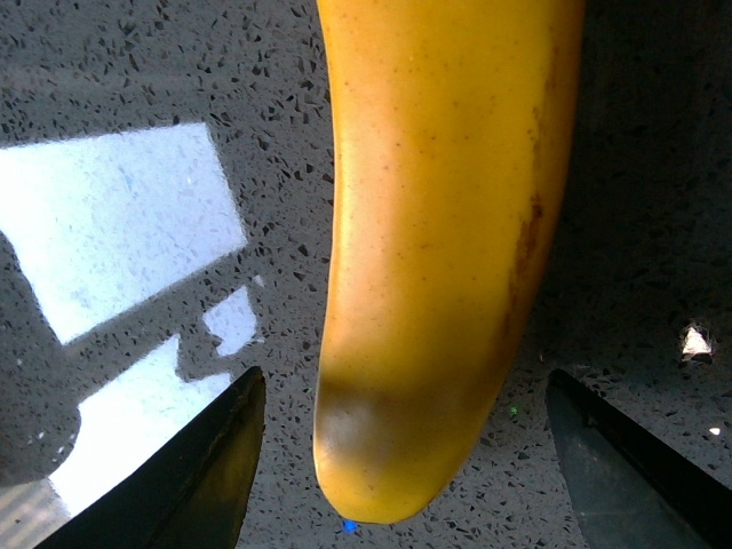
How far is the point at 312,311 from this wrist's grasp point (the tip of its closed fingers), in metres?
0.034

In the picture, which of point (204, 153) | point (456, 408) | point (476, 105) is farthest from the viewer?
point (204, 153)

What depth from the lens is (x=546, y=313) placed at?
0.344 feet

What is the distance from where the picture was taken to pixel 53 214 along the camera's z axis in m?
0.138

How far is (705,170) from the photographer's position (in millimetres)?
86

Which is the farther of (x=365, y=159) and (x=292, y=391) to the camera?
(x=292, y=391)

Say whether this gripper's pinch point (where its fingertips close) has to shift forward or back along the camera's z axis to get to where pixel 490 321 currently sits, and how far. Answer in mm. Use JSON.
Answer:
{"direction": "back", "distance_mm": 26}

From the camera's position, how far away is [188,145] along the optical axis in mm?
115

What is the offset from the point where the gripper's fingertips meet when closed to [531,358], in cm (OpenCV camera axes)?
(3.2, -0.3, 0.9)

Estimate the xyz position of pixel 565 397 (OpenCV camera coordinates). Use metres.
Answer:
(0.040, 0.024, 0.092)

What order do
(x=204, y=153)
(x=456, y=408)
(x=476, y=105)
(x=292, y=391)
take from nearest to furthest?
1. (x=476, y=105)
2. (x=456, y=408)
3. (x=204, y=153)
4. (x=292, y=391)

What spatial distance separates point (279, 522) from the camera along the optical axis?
15.9cm

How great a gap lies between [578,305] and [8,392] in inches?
8.22

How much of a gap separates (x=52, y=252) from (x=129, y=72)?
0.220 ft

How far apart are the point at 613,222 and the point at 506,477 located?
0.074m

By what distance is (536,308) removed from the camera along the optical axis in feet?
0.345

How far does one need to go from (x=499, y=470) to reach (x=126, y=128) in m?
0.136

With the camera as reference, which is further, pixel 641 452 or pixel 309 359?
pixel 309 359

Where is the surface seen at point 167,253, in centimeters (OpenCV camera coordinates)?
(-5.7, -0.8, 13.0)

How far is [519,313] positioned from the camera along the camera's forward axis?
76 millimetres

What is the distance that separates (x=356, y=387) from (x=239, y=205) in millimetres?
60

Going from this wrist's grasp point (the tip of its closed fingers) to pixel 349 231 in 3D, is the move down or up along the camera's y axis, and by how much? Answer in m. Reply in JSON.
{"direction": "up", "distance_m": 0.030}

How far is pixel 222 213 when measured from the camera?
12.0 centimetres

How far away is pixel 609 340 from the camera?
103 millimetres

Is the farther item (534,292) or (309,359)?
(309,359)

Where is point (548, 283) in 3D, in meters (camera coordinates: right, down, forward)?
(0.041, 0.001, 0.102)
